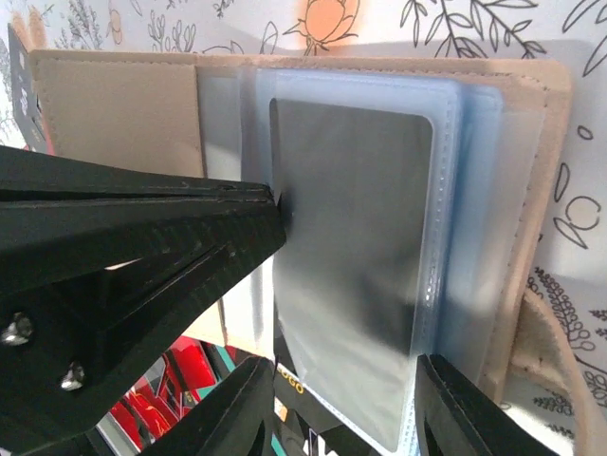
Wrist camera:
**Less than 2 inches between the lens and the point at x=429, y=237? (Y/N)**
N

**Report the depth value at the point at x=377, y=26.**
Close to 9.0 centimeters.

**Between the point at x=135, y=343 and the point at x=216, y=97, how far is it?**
Roughly 7.2 centimeters in a straight line.

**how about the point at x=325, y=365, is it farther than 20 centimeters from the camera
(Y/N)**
N

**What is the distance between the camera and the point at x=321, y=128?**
Roughly 9.7 centimeters from the viewpoint.

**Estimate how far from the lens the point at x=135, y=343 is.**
11.0 centimeters.

